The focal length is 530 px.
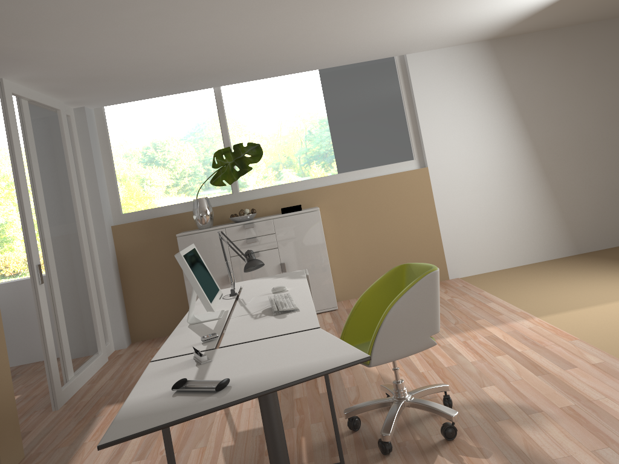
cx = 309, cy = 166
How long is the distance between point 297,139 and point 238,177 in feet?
2.87

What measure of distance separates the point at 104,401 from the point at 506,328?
314 cm

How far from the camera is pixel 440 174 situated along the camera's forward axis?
6097 mm

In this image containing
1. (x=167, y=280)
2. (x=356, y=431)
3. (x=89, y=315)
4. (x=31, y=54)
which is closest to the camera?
(x=356, y=431)

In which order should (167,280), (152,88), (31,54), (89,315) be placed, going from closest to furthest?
(31,54) < (89,315) < (152,88) < (167,280)

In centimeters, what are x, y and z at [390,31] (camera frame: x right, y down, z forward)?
(75, -126, 496)

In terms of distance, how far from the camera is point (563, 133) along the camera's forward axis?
619cm

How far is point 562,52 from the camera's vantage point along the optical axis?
6.23m

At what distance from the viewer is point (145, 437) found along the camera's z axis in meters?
3.31

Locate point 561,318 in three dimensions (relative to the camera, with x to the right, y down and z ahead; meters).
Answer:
(1.93, 1.17, 4.09)

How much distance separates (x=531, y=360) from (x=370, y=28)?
295 cm

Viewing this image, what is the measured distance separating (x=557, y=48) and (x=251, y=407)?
5.21 metres

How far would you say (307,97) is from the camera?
6.17 m

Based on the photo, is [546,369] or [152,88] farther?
[152,88]

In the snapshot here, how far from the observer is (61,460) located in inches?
126

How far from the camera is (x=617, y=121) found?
20.4 feet

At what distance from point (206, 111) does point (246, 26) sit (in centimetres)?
221

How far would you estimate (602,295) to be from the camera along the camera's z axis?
4.45 m

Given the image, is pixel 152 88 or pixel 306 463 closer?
pixel 306 463

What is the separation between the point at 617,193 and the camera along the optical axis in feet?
20.3

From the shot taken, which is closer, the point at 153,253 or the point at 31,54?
the point at 31,54

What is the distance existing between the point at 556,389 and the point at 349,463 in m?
1.24

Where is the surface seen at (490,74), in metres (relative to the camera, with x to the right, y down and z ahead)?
(2.10, -1.07, 6.18)
